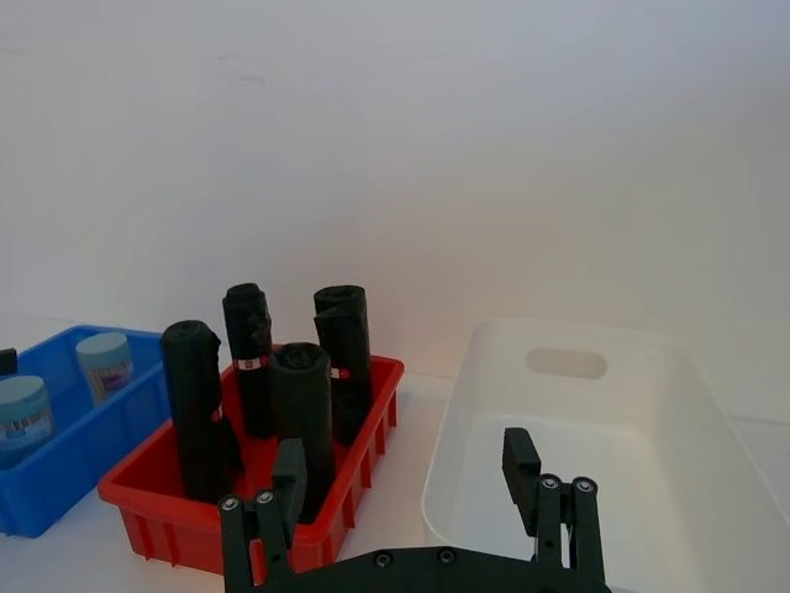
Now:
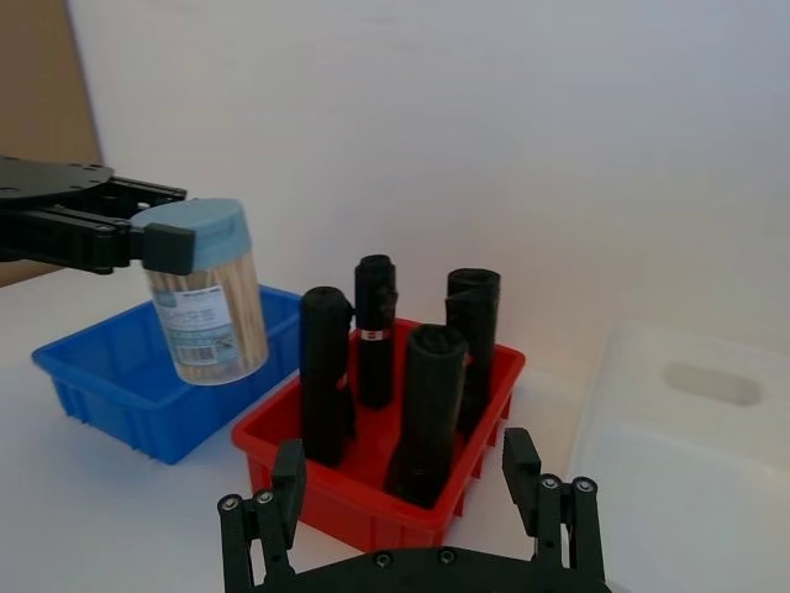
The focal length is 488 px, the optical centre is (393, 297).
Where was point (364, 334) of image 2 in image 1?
[241, 364]
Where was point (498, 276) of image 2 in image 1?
[362, 289]
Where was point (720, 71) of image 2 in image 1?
[530, 91]
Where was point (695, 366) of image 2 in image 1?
[550, 349]
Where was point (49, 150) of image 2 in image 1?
out of view
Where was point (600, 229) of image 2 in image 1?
[456, 236]
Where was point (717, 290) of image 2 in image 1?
[561, 280]
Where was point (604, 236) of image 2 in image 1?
[460, 243]
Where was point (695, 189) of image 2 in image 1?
[528, 193]
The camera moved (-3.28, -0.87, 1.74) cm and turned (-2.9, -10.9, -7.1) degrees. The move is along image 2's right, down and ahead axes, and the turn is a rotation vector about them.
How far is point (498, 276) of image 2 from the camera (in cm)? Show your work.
Same point in image 1: (362, 289)
Lens distortion: small
With the camera's turn undone = (362, 289) rotated by (2.9, 10.9, 7.1) degrees = (458, 266)
Parallax in x = 458 - 498 = -40 px
Pixels from centre = 458 - 393 = 65 px
Depth = (focal length × move right - pixels from centre × move ahead) / parallax = (488 × (-3.28) - 65 × 1.74) / (-40) = (-1600.64 - 113.1) / (-40) = -1713.74 / (-40) = 42.8 cm
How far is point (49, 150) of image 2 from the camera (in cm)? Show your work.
Same point in image 1: out of view, so can't triangulate
Depth by eye ≈ 77.5 cm
